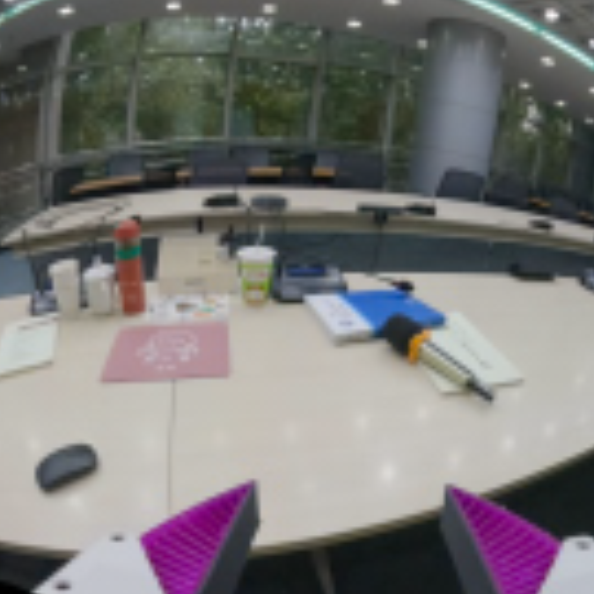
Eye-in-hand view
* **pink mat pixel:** (165, 354)
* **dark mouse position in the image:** (68, 468)
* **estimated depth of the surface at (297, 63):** 5.02 metres
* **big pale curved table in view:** yes
